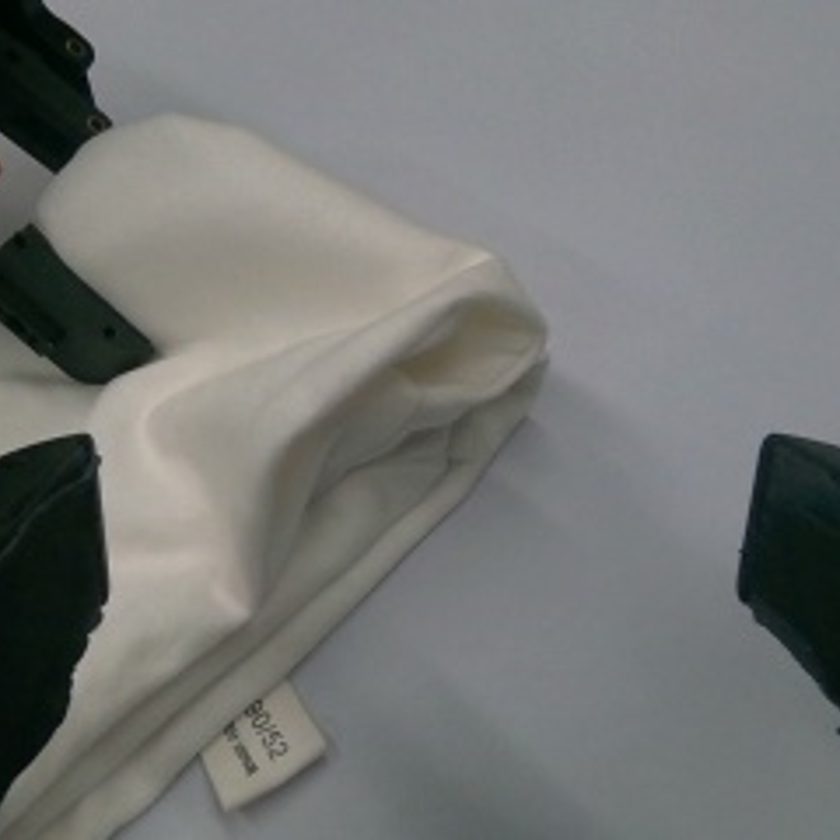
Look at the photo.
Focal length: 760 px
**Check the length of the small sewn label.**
0.021 m.

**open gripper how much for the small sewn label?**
0.015 m.

